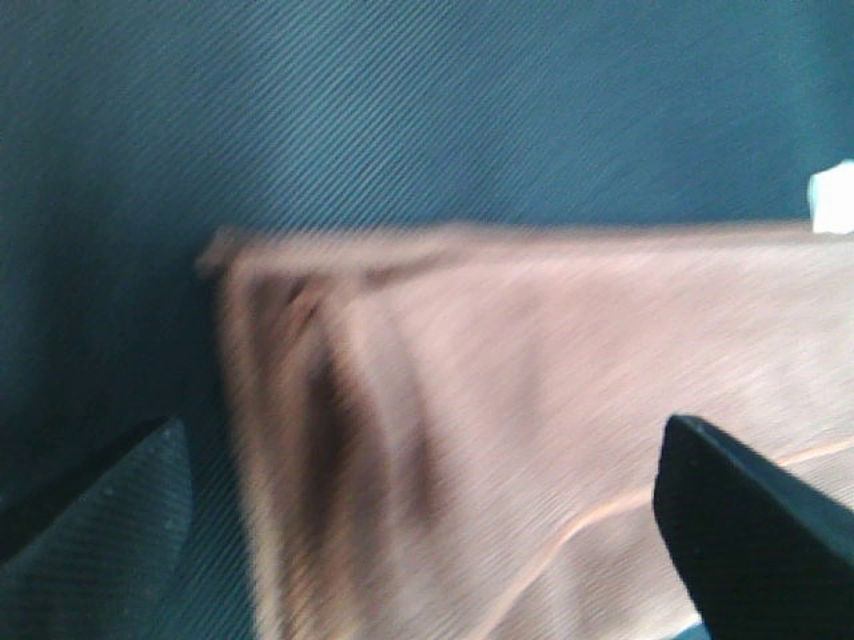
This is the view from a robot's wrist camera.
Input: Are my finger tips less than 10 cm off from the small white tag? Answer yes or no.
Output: no
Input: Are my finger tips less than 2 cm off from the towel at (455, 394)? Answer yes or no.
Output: no
